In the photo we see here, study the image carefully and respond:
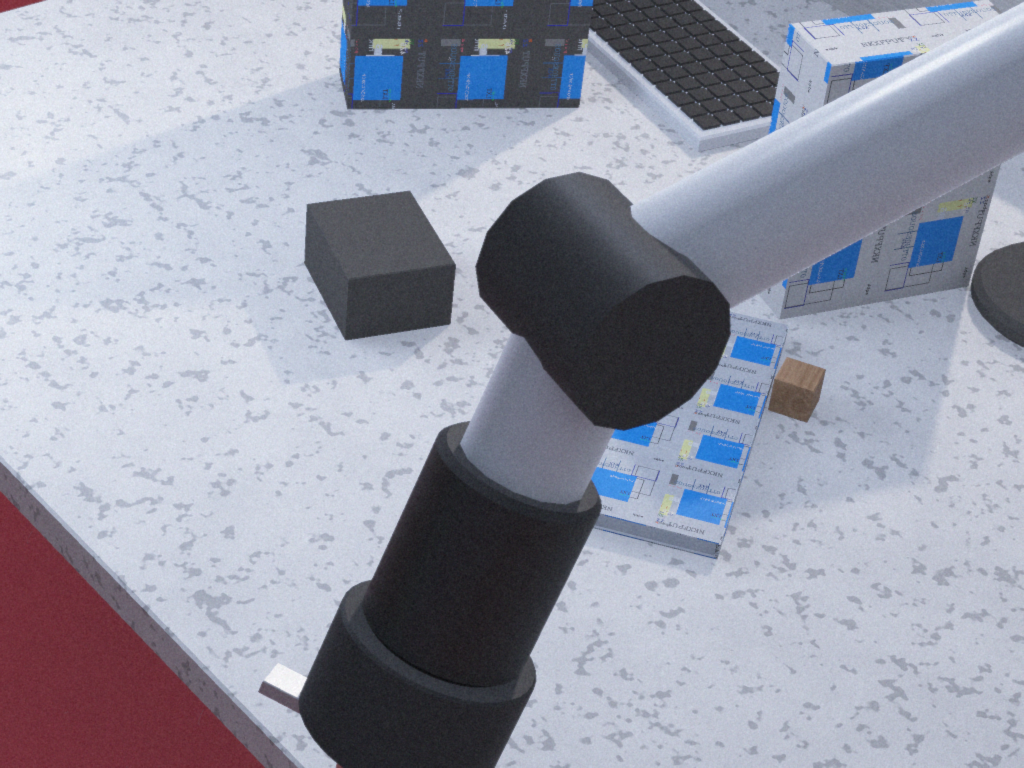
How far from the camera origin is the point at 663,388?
29.79 inches

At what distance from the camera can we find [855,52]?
145.6cm

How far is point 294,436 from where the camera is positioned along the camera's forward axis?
141.0 cm

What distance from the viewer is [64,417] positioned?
1404mm

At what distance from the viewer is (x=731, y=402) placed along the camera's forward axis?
1459 mm

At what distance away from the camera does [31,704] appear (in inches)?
81.05

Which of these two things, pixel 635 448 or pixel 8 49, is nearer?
pixel 635 448

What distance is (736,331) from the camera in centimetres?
152.5

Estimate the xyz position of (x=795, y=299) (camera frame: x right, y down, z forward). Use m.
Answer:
(0.202, -0.060, 1.557)

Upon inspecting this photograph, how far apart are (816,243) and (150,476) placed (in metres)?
0.695

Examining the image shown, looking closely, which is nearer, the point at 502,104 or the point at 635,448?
the point at 635,448

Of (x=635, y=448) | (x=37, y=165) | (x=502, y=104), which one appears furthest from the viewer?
(x=502, y=104)

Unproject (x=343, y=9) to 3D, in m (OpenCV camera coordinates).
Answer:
(-0.134, -0.298, 1.743)

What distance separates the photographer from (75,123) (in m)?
1.687

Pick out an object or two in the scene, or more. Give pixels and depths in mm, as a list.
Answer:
- box [379,265]: 1481 mm

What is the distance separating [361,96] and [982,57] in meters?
1.005

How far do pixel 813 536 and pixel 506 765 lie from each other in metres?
0.286

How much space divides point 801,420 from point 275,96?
537 millimetres
